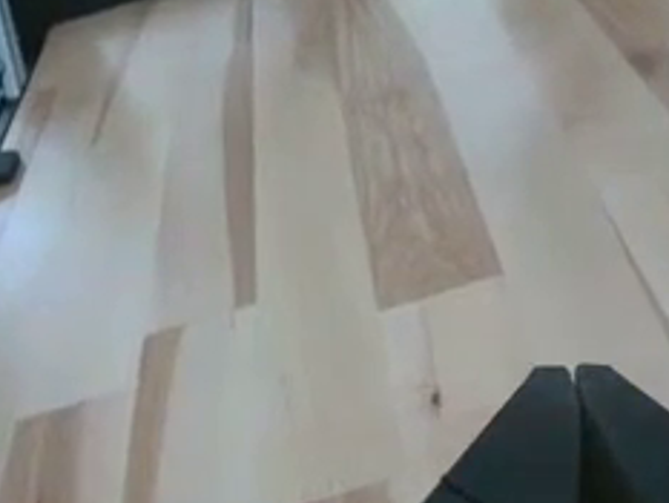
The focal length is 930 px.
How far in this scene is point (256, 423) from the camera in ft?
1.000

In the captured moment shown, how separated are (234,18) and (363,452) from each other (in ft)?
1.240

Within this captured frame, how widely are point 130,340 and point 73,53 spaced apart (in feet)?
1.050

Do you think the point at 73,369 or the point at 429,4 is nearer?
the point at 73,369

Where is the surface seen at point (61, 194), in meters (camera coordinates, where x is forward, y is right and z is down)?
(0.472, -0.128, -0.028)

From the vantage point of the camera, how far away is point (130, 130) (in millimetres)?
506

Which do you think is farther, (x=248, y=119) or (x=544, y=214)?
(x=248, y=119)

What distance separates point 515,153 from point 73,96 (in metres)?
0.295

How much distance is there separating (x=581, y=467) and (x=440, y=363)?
220 millimetres

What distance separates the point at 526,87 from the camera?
42.1cm

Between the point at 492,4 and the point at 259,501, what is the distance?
322mm

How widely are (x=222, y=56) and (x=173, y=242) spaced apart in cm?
18.1

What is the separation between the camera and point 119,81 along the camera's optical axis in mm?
563

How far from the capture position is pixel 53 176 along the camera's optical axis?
49.1 centimetres

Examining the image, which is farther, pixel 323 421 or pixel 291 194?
pixel 291 194

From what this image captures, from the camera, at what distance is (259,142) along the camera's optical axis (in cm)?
45.5

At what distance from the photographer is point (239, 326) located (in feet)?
1.144

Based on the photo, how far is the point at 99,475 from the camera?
309 mm

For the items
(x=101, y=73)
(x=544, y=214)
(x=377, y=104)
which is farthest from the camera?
(x=101, y=73)

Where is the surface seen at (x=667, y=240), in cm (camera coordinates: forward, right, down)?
(31.1, 11.6, -0.4)

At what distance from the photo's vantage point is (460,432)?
0.275m

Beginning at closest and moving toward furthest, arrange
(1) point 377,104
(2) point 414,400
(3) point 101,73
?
(2) point 414,400, (1) point 377,104, (3) point 101,73

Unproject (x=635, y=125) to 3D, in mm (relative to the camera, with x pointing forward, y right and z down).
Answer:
(371, 124, -52)
